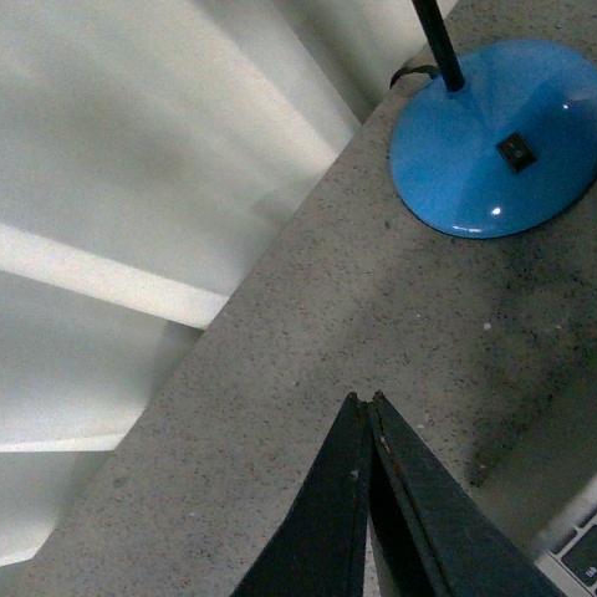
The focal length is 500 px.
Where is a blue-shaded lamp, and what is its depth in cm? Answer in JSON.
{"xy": [496, 148], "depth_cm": 29.6}
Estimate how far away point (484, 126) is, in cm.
31.0
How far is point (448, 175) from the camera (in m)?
0.323
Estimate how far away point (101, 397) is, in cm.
40.1
